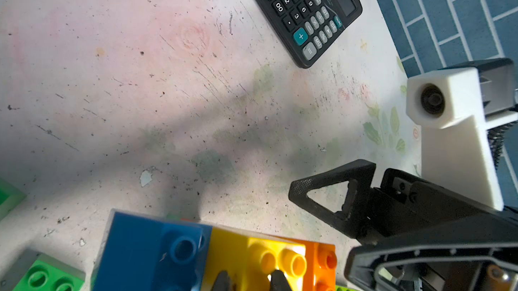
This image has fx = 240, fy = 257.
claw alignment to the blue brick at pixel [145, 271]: 3.9 cm to the left, 0.7 cm up
